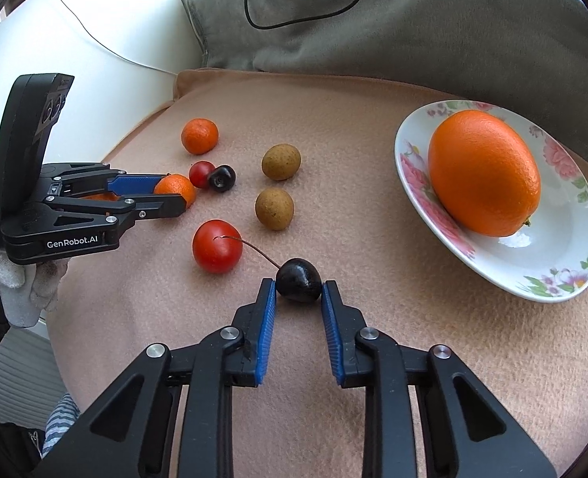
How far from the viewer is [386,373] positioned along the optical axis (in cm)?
5.8

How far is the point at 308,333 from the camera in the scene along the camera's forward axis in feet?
0.39

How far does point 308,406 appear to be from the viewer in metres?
0.10

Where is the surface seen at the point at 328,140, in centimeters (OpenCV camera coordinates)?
(2.9, -8.5, 19.7)

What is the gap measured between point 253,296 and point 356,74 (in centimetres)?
25.3

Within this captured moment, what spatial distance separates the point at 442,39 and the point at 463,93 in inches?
2.41

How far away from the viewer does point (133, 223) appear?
0.463ft

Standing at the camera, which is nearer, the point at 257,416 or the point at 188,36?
the point at 257,416

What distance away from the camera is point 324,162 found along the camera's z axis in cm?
18.2

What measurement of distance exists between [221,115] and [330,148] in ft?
0.56

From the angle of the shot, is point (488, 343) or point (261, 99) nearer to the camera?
point (488, 343)

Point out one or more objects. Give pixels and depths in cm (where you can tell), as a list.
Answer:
- dark cherry [298,279]: 11.5 cm
- flowered plate [551,260]

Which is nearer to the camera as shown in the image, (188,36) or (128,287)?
(128,287)

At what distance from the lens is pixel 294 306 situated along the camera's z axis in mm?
128

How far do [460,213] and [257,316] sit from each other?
110 mm

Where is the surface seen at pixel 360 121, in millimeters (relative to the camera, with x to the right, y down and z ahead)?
(62, -108, 202)

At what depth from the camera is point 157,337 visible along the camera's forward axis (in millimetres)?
130

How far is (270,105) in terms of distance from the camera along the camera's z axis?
25.5 centimetres
